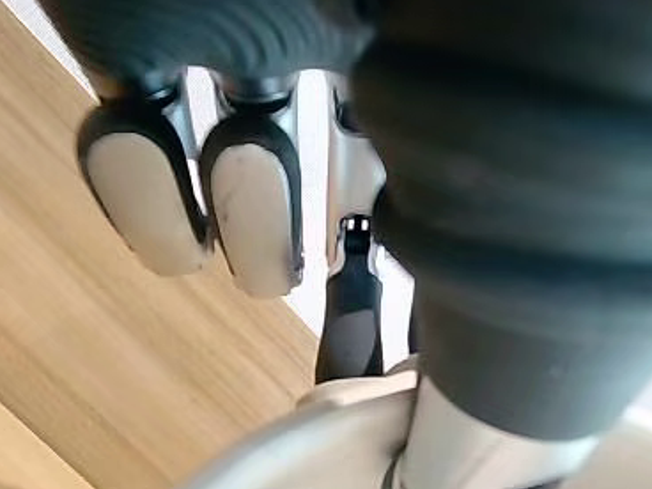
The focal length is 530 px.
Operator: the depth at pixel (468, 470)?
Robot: Looks like 7.0 centimetres.
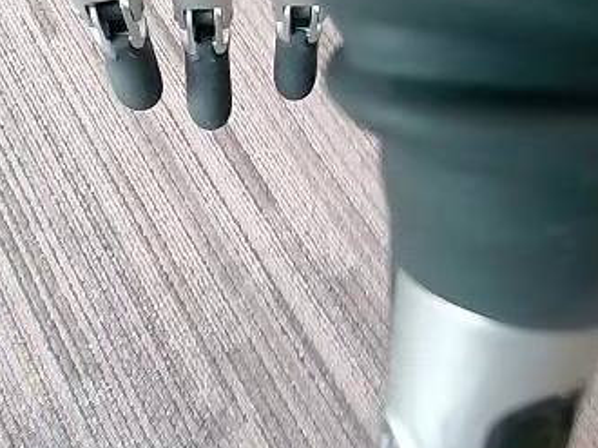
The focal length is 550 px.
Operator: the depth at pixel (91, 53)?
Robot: Looks like 44.7 centimetres.
